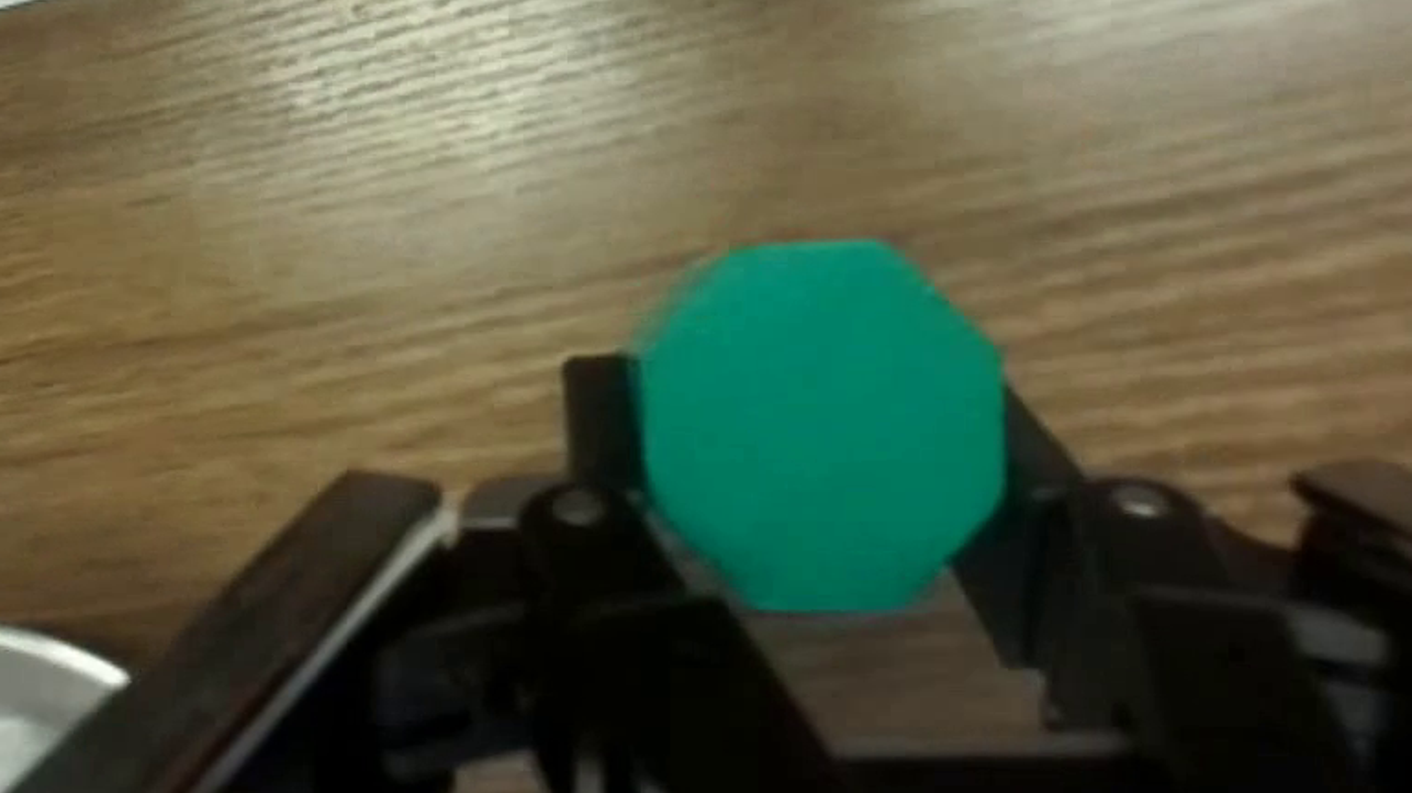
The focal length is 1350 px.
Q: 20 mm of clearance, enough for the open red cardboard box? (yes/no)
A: open red cardboard box not visible
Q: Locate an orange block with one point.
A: not in the image
